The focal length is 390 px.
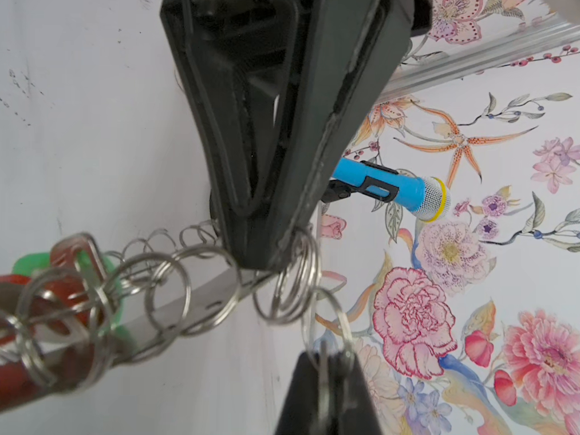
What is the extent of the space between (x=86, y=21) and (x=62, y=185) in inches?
6.17

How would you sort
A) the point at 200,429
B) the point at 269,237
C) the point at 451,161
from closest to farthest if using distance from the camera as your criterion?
the point at 269,237, the point at 200,429, the point at 451,161

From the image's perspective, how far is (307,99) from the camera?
9.1cm

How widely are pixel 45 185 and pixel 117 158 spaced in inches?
2.80

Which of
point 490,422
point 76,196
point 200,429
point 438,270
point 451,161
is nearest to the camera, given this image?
point 76,196

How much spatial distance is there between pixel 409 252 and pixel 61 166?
0.53 m

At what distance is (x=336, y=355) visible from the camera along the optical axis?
95 millimetres

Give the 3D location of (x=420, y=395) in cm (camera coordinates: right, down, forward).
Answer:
(19.2, 23.6, 59.0)

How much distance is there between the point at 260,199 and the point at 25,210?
0.29 metres

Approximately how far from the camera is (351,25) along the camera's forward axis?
9.3 centimetres

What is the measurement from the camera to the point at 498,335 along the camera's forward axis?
1.835ft

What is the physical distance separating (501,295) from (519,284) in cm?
3.0

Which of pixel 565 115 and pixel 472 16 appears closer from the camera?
pixel 565 115

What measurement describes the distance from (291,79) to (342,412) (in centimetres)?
6.7

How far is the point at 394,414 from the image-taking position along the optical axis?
60.0 cm

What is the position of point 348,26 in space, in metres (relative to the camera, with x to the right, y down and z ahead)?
(0.015, -0.046, 0.092)

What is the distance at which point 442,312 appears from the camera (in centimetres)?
61.2

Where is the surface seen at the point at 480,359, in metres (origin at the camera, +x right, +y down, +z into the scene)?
(0.273, 0.185, 0.562)

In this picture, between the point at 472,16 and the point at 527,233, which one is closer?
the point at 527,233

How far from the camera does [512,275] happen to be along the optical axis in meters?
0.57

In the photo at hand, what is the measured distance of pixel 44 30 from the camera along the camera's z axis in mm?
339

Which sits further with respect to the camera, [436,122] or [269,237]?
[436,122]

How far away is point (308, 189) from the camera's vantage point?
0.342ft
